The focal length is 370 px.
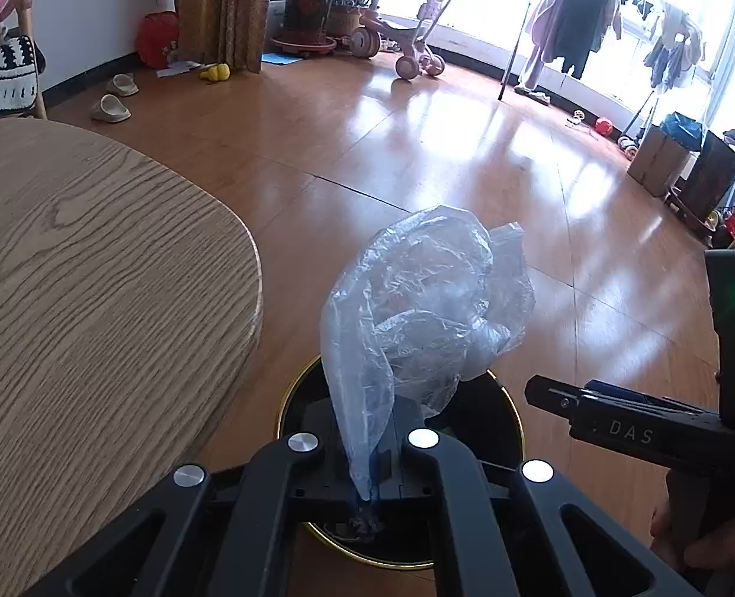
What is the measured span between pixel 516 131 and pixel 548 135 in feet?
1.082

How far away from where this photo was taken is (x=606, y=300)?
3.034 ft

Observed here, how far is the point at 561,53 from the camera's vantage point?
5.359ft

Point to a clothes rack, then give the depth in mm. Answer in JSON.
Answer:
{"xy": [592, 14], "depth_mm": 1357}

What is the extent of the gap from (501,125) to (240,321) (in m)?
1.962

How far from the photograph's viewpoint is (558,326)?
0.809m

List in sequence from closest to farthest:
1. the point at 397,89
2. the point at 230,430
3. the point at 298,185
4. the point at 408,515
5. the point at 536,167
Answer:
the point at 408,515 → the point at 230,430 → the point at 298,185 → the point at 536,167 → the point at 397,89

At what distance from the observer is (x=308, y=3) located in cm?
164.1

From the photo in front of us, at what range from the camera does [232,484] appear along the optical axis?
0.236 ft

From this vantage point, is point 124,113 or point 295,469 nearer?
point 295,469

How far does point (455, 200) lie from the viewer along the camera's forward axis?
1074mm

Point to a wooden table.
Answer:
(29, 310)

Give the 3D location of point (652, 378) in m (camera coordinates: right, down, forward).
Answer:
(0.788, 0.232, 0.762)

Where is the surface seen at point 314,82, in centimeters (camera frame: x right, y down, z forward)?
(-26.0, -107.1, 157.2)

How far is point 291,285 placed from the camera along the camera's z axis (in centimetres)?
73.4

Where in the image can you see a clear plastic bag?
(426, 310)

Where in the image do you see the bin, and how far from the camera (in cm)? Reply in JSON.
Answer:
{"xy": [503, 429], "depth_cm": 35.7}

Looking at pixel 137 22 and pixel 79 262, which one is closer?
pixel 79 262

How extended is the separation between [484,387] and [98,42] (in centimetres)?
228.6

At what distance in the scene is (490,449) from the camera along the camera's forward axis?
1.201 feet

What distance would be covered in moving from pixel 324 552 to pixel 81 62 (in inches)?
89.40
